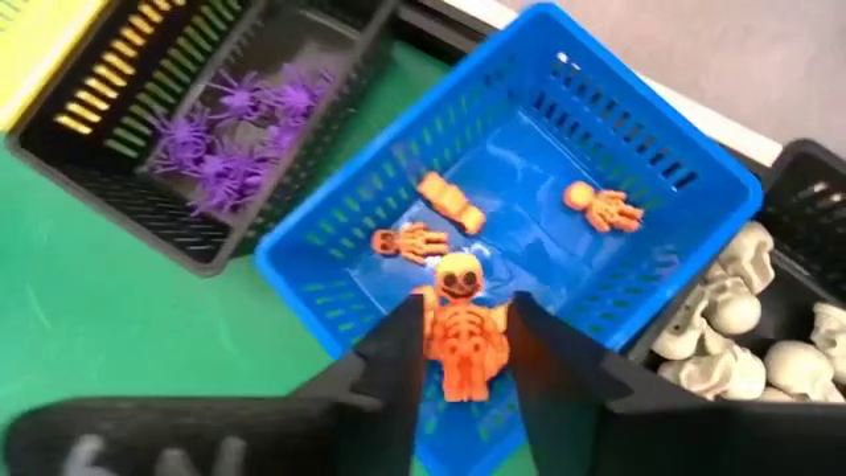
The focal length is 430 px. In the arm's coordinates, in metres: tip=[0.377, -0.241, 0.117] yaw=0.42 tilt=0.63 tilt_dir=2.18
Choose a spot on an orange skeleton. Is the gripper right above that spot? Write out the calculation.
Orange skeleton: at (460, 329)
Spot straight below the gripper: (472, 326)
Gap right in the image ~ -0.004 m
Gap up in the image ~ -0.002 m
Image right, in the arm's axes = (cos(yaw), sin(yaw)) = (cos(0.42), sin(0.42)) = (0.913, 0.408)
Image up, in the arm's axes = (-sin(yaw), cos(yaw)) = (-0.408, 0.913)
Move = gap right * image right + gap up * image up = -0.004 * (0.913, 0.408) + (-0.002) * (-0.408, 0.913) = (-0.003, -0.003) m
Goal = tip + move = (0.377, -0.241) + (-0.003, -0.003) = (0.374, -0.244) m
Length of the move = sqrt((-0.003)**2 + (-0.003)**2) = 0.004 m
Lined up (within 0.02 m)? 0.004 < 0.02, so yes
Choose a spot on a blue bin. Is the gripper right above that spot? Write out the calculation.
Blue bin: at (596, 172)
Spot straight below the gripper: (472, 326)
Gap right in the image ~ 0.061 m
Gap up in the image ~ 0.075 m
Image right, in the arm's axes = (cos(yaw), sin(yaw)) = (cos(0.42), sin(0.42)) = (0.913, 0.408)
Image up, in the arm's axes = (-sin(yaw), cos(yaw)) = (-0.408, 0.913)
Move = gap right * image right + gap up * image up = 0.061 * (0.913, 0.408) + 0.075 * (-0.408, 0.913) = (0.025, 0.093) m
Goal = tip + move = (0.377, -0.241) + (0.025, 0.093) = (0.402, -0.148) m
Length of the move = sqrt(0.025**2 + 0.093**2) = 0.096 m
Lined up (within 0.02 m)? 0.096 >= 0.02, so no
